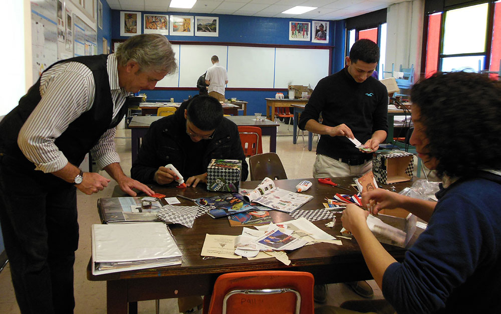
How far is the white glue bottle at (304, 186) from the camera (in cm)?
217.2
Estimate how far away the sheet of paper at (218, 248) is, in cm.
138.4
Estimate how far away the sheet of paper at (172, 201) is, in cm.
186.2
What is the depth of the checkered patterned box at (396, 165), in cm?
233.6
